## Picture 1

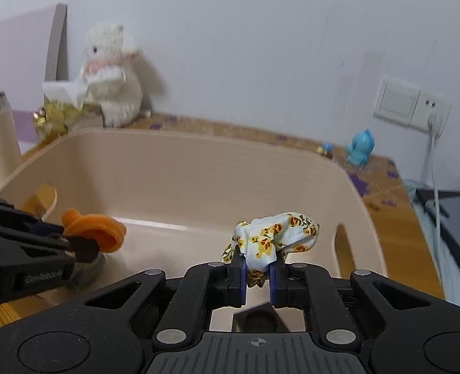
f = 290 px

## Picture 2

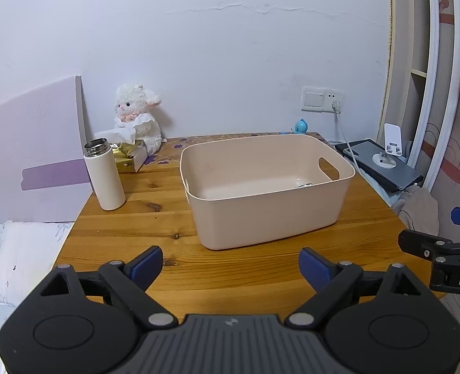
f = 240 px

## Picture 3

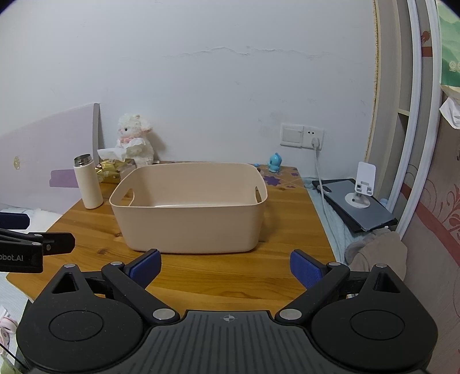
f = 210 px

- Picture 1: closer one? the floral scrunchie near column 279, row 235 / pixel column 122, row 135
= floral scrunchie near column 279, row 235
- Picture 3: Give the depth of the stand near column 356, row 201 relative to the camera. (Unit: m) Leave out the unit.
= 0.671
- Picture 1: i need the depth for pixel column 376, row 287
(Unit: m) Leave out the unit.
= 0.080
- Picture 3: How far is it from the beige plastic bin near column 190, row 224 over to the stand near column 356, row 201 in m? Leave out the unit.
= 0.609
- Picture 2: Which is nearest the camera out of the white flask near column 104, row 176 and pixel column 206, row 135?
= white flask near column 104, row 176
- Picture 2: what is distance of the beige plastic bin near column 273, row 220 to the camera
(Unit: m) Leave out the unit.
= 0.368
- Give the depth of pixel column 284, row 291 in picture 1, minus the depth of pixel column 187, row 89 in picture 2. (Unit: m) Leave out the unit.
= -0.658
